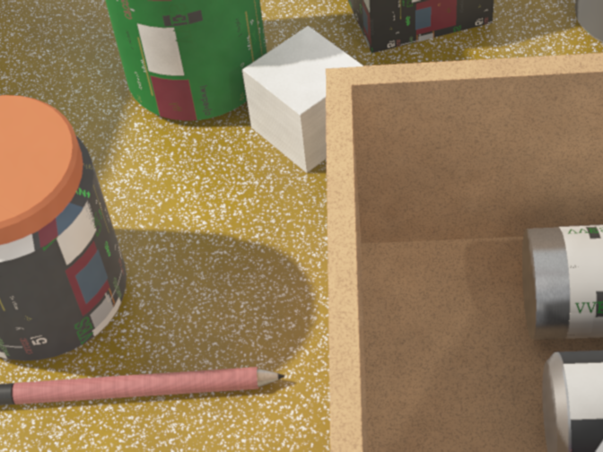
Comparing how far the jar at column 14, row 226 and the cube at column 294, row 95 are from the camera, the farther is the cube.
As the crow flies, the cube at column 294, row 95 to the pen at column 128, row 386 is seventeen centimetres.
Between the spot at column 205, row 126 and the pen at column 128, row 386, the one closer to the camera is the pen at column 128, row 386.
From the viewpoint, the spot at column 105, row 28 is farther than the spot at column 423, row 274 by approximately thirteen centimetres.
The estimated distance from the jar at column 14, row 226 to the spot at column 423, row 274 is twenty-one centimetres.
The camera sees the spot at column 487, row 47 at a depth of seventy-two centimetres.
